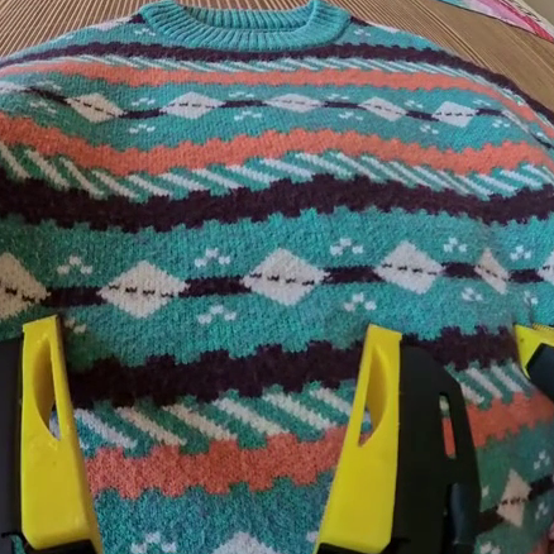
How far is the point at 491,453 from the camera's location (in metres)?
0.186

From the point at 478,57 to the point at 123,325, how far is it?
2.340 ft

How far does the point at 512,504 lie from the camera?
6.76 inches

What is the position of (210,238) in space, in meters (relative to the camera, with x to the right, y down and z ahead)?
(-0.043, -0.026, 0.232)

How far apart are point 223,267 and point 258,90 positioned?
0.667 ft

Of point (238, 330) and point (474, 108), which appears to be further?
point (474, 108)

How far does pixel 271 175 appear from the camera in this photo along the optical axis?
10.36 inches

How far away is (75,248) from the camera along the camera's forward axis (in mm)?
205

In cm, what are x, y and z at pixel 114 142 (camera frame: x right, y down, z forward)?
(-12.5, -11.1, 25.8)

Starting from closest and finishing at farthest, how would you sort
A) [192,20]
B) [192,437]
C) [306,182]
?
1. [192,437]
2. [306,182]
3. [192,20]

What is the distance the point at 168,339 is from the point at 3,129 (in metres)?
0.191

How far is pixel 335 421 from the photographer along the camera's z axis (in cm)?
18.4

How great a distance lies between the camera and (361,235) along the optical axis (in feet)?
0.818

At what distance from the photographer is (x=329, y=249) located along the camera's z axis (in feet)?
0.790

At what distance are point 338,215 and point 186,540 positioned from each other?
8.79 inches

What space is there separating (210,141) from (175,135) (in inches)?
1.18

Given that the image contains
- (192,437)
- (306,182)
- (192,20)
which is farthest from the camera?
(192,20)

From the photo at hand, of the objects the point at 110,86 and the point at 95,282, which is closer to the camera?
the point at 95,282

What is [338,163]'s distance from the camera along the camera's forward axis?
11.00 inches

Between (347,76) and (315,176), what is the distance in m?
0.188

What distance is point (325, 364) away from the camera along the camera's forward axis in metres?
0.199

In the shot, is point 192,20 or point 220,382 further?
point 192,20

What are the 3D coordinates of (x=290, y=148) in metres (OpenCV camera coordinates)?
(0.012, -0.102, 0.280)
